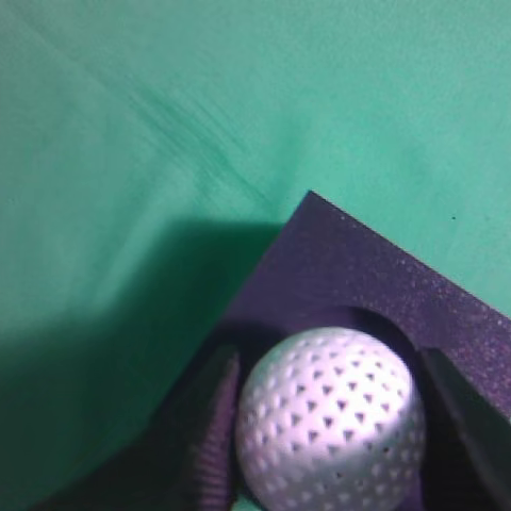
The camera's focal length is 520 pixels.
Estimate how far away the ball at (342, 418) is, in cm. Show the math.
Physical span ≈ 3.6 cm
Edges: (236, 418), (424, 418)
Apparent span = 424 - 236 = 188 px
Depth = focal length · physical span / apparent span = 520 · 3.6 / 188 = 10.0 cm
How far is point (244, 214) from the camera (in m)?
0.257
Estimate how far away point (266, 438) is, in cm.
9.6
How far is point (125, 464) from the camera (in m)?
0.072
